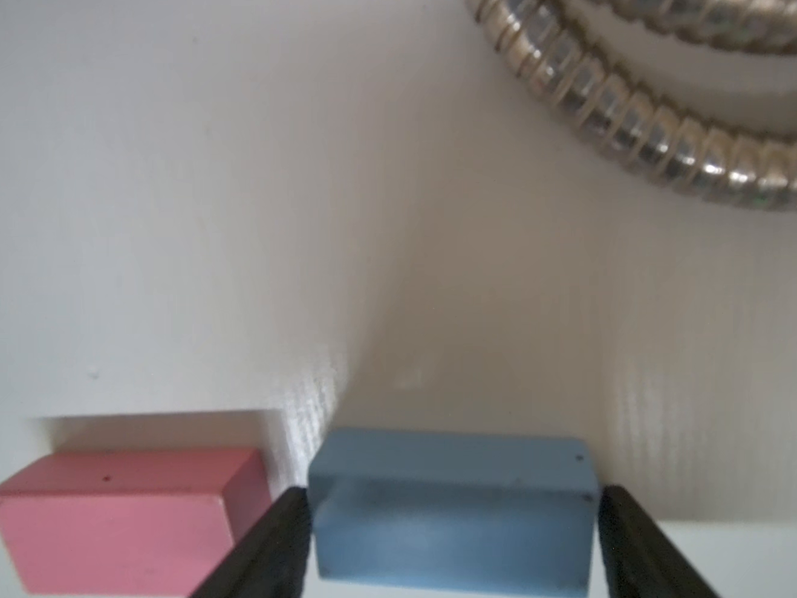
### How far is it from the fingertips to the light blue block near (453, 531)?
The fingertips are 11 millimeters from the light blue block near (453, 531).

